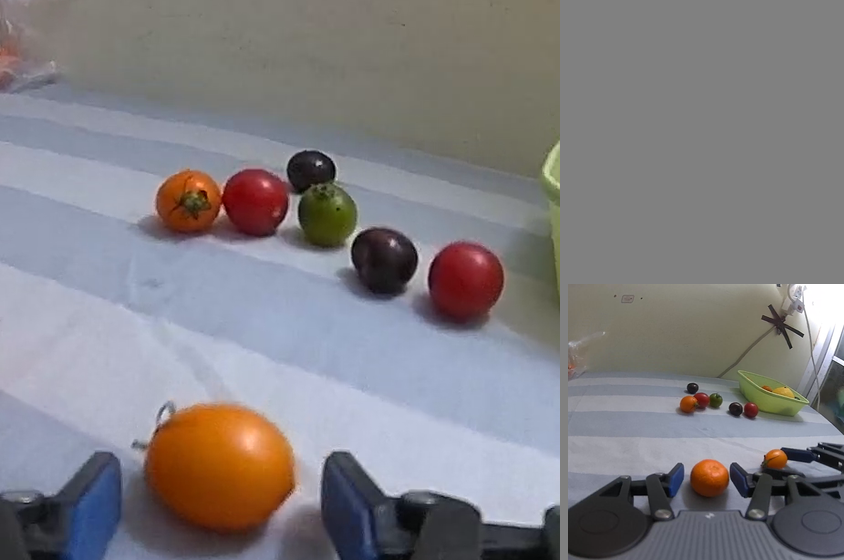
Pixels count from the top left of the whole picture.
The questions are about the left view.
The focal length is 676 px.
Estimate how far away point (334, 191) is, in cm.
28.2
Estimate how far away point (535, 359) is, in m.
0.220
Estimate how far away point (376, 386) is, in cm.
20.6
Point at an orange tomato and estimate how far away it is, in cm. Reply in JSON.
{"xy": [220, 466], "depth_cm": 13.1}
